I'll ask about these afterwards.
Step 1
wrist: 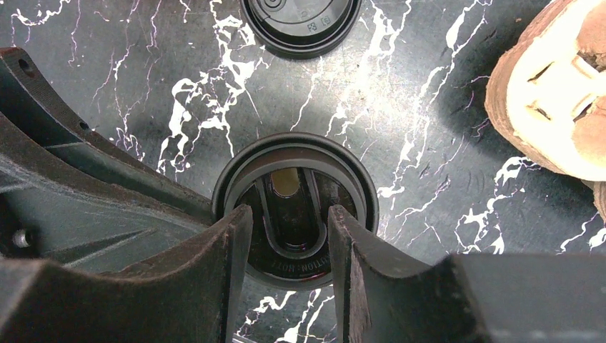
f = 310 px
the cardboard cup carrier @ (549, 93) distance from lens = 22.1 cm
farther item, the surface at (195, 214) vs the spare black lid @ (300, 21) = the spare black lid @ (300, 21)
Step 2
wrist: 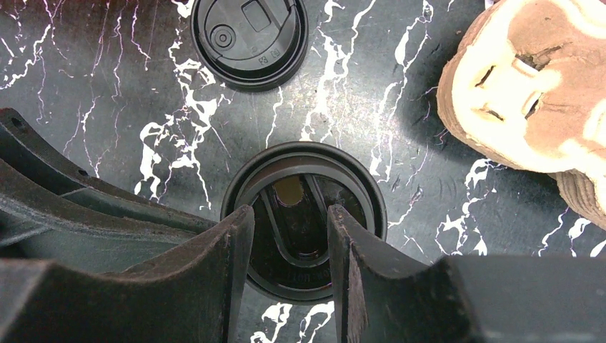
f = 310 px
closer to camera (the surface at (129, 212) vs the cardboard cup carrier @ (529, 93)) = the surface at (129, 212)
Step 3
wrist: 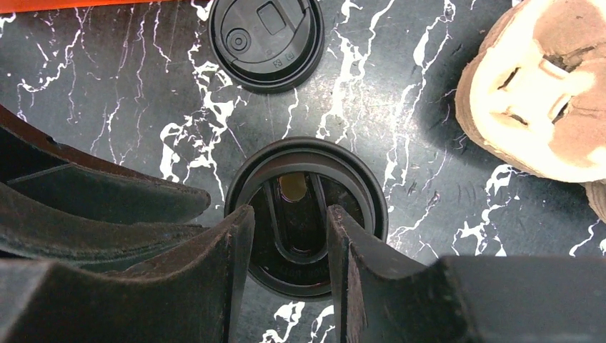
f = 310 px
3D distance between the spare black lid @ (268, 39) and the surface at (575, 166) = 21.6 cm
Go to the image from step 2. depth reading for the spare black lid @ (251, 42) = 22.2 cm
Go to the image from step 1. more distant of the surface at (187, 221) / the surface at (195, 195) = the surface at (195, 195)
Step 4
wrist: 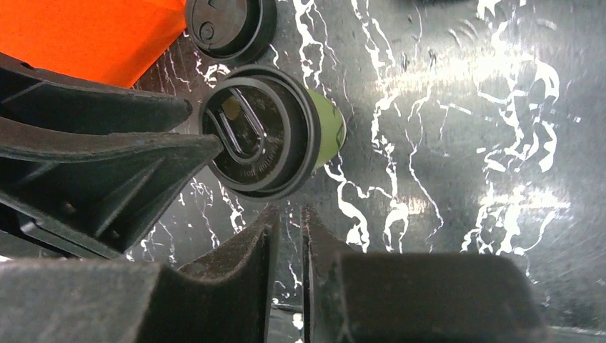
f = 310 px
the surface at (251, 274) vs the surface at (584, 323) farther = the surface at (584, 323)
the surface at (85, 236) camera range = 13.6 cm
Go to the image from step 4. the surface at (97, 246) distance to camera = 14.3 cm
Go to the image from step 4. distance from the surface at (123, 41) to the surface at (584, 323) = 46.7 cm
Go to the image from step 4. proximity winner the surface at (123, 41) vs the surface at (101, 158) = the surface at (101, 158)
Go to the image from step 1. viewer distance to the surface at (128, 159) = 15.3 cm
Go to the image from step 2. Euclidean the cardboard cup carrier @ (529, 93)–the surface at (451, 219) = 11.6 cm
